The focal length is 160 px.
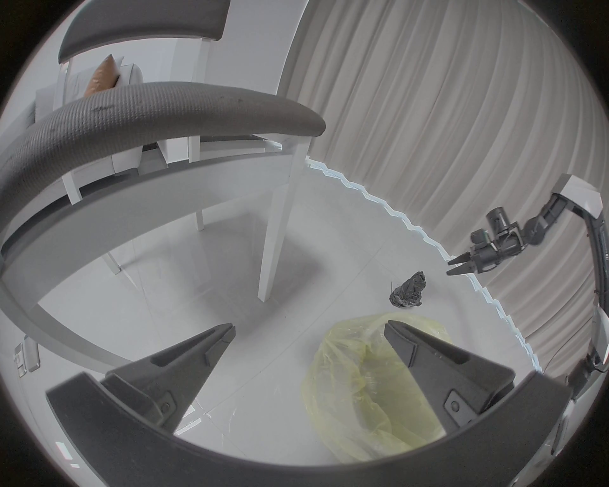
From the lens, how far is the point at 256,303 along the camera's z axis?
0.437m

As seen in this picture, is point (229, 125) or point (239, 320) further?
point (239, 320)

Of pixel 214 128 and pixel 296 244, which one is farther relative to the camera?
pixel 296 244

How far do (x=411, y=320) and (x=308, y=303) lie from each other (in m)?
0.300

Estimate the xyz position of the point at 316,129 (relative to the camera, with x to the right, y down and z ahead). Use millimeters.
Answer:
(12, -123, 153)

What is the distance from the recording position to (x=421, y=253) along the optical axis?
916 mm

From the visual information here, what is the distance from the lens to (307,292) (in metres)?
0.514

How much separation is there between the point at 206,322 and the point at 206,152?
131.0cm

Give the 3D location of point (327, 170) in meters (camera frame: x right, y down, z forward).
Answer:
(0.210, -0.695, 1.464)

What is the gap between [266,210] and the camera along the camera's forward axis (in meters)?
0.764

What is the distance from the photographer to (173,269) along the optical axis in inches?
16.60

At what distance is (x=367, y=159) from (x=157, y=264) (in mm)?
1476

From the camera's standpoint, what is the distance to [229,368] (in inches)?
11.81

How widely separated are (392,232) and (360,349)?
3.130 ft

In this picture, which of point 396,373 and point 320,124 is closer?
point 320,124

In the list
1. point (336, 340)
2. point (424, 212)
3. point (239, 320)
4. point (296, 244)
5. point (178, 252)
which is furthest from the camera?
point (424, 212)

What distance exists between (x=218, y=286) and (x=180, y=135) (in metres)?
0.453

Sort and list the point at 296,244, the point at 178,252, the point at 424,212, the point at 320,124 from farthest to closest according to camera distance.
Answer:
the point at 424,212 > the point at 296,244 > the point at 178,252 > the point at 320,124

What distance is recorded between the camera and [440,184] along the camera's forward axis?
88.3 cm

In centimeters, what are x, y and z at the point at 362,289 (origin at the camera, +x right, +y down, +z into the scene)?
(21.3, 16.7, 58.2)

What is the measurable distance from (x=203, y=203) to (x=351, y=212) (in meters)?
0.972

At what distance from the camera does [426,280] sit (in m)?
0.739

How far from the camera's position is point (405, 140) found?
944mm
